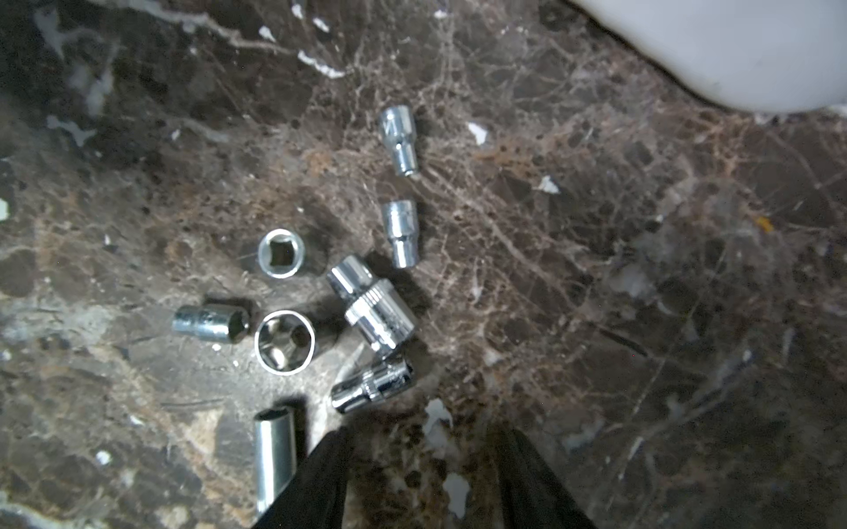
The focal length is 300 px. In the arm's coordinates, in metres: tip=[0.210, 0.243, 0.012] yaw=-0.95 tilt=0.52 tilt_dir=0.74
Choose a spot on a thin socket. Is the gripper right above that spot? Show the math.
Thin socket: pixel (210, 322)
Where the gripper would land: (421, 436)
Gap right in the image ≈ -0.063 m
Gap up in the image ≈ 0.035 m
Image right, in the arm's axes = (cos(yaw), sin(yaw)) = (cos(-0.95), sin(-0.95)) = (0.582, -0.813)
Image up, in the arm's axes = (-sin(yaw), cos(yaw)) = (0.813, 0.582)
Move = gap right * image right + gap up * image up = -0.063 * (0.582, -0.813) + 0.035 * (0.813, 0.582) = (-0.008, 0.072) m
Goal = tip + move = (0.210, 0.243) + (-0.008, 0.072) = (0.202, 0.315) m
Length of the move = sqrt((-0.008)^2 + 0.072^2) = 0.072 m
Lined up (within 0.02 m)? 0.072 >= 0.02, so no
